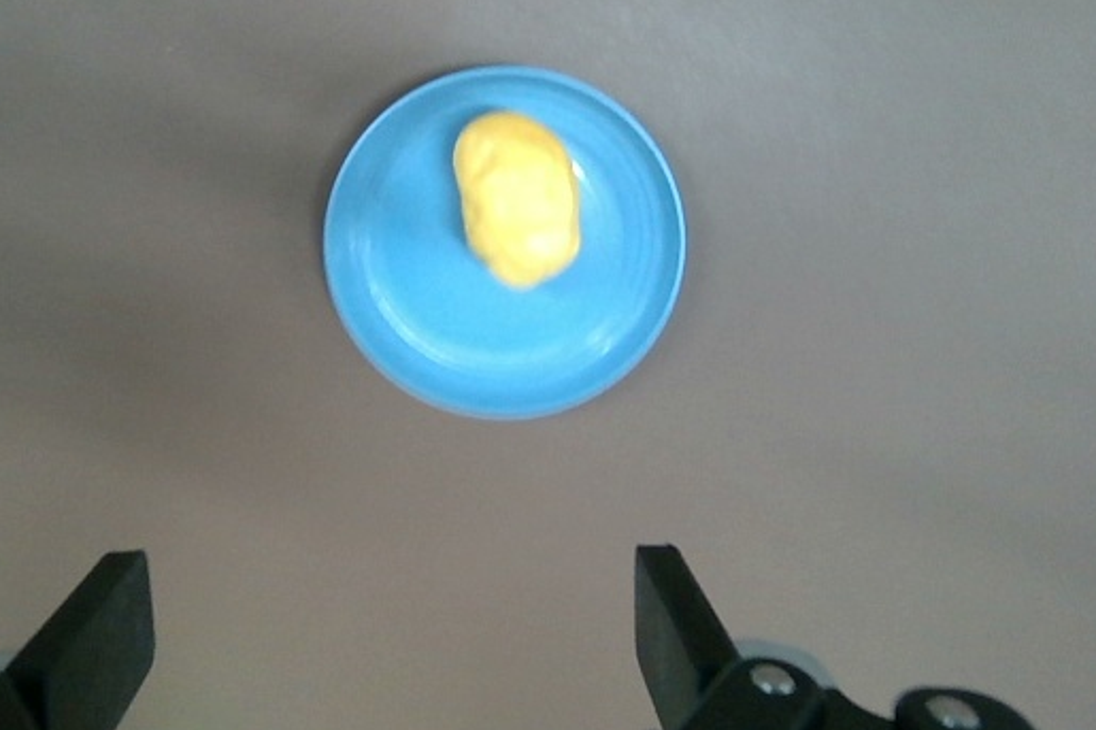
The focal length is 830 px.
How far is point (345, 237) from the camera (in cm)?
46.2
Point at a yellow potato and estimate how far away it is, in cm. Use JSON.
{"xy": [511, 164], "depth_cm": 41.1}
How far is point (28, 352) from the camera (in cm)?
51.4
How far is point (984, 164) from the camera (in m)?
0.439
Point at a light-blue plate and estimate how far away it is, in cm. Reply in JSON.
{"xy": [473, 345], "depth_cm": 48.2}
